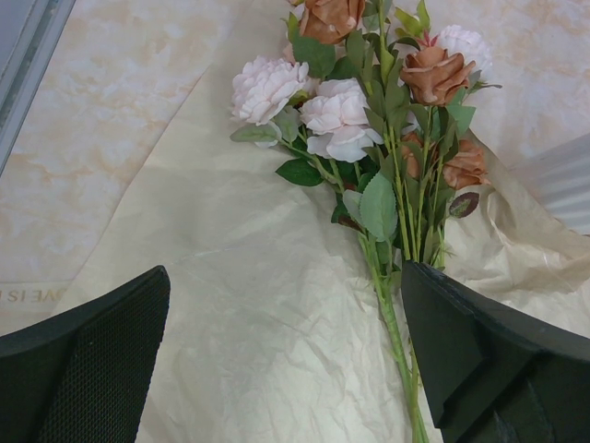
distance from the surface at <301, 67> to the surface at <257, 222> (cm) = 13.1
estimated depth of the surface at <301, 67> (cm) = 30.2
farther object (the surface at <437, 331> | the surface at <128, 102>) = surface at <128, 102>
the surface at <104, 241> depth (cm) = 32.1
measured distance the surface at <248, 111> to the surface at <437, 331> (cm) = 22.7
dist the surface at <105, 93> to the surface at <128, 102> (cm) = 2.1
